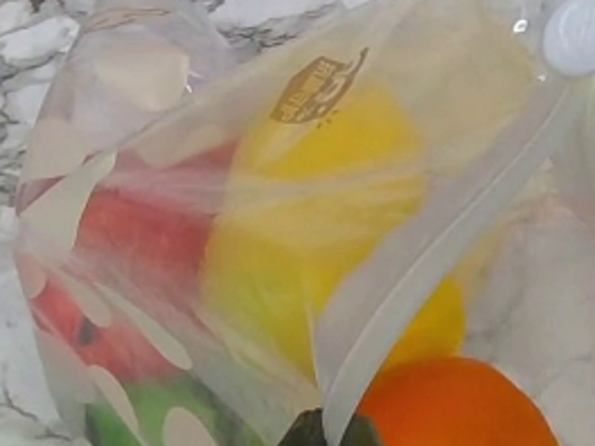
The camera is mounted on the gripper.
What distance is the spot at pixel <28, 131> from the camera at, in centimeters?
approx. 37.8 cm
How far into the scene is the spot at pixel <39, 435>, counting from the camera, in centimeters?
approx. 37.8 cm
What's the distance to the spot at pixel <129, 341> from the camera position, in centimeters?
approx. 25.0 cm
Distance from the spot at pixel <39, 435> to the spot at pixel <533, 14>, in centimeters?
approx. 29.6 cm
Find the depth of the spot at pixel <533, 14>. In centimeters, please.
approx. 15.7 cm
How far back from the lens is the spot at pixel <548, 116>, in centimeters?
approx. 14.4 cm
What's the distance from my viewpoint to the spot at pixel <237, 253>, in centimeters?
approx. 19.7 cm
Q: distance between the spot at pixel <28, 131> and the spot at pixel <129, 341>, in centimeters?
approx. 15.9 cm
